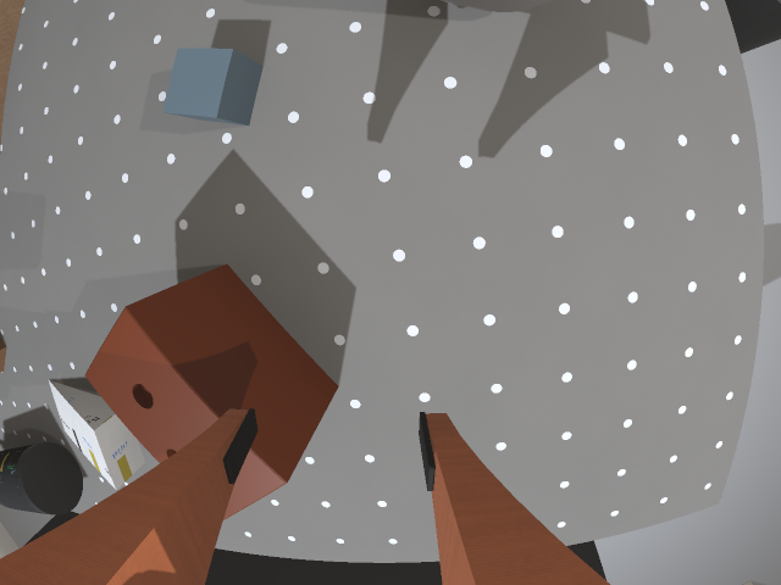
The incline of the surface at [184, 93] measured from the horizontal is 0 deg.
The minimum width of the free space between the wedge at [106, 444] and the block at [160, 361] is 3.4 inches.
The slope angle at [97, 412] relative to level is 90 deg.
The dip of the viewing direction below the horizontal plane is 73 deg.
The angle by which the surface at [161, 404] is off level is 0 deg.
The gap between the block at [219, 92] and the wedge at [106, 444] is 7.2 inches.
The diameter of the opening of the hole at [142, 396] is 0.4 inches.
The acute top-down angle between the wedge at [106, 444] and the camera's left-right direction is 1 deg.
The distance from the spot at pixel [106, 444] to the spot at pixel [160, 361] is 5.8 inches.
